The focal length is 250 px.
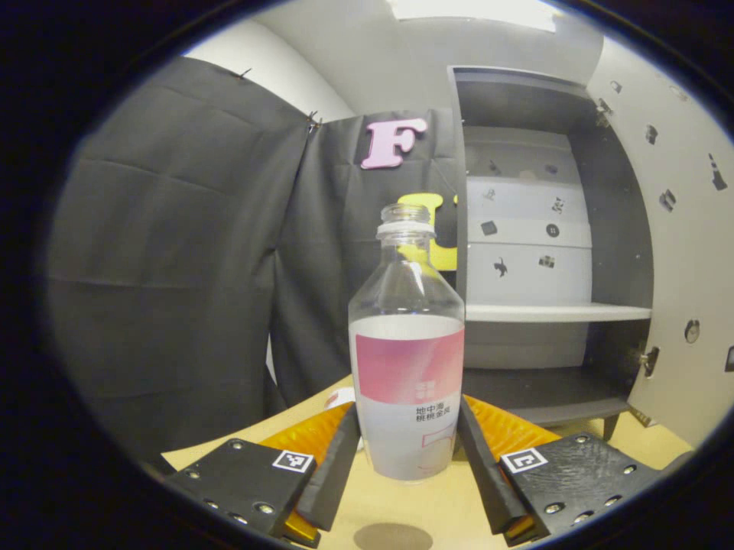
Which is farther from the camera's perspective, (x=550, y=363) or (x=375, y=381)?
(x=550, y=363)

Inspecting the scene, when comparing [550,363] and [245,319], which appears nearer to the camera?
[550,363]

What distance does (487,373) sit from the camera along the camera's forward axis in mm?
493

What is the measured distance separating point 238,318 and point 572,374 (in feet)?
3.65

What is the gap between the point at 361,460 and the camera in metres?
0.36

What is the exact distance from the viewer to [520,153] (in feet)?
1.85

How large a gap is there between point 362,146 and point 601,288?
1.16m

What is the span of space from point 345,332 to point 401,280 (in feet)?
2.90

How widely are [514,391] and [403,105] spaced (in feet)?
9.81

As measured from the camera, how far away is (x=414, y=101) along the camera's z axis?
1.99 metres

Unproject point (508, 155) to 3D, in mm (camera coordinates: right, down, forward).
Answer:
(418, -432, 580)

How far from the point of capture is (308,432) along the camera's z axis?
0.09m

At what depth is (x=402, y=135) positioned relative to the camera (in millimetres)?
963

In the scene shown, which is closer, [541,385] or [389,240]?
[389,240]

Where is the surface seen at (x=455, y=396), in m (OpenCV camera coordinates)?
(0.042, 0.070, 0.103)

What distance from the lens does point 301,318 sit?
3.324 ft

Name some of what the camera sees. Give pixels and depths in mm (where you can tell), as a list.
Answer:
- cabinet [555,252]: 502 mm
- wooden table [425,508]
- white shelf [555,312]: 276 mm
- clear capless bottle [407,336]
- dark round coaster [392,537]
- dark bottom board [540,389]: 359 mm

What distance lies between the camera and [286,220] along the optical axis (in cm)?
107.5
